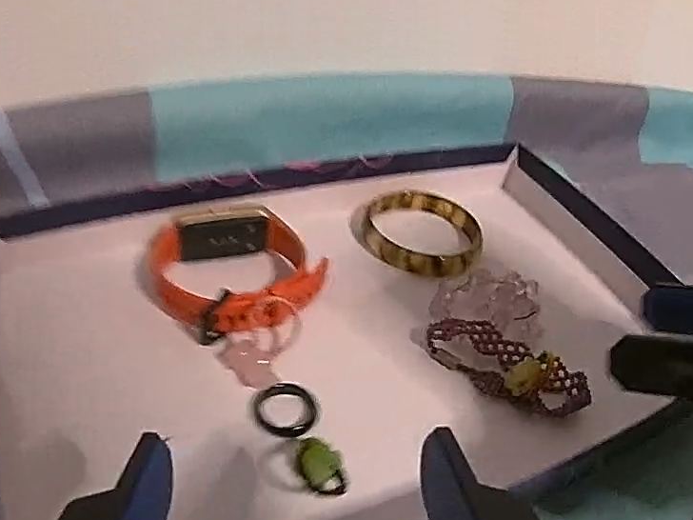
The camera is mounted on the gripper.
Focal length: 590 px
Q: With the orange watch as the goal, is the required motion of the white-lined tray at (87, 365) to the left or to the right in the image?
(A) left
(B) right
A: (B)
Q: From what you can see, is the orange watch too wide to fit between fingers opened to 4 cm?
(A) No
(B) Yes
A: (B)
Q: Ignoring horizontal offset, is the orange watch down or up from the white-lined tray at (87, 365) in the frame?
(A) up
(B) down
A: (A)
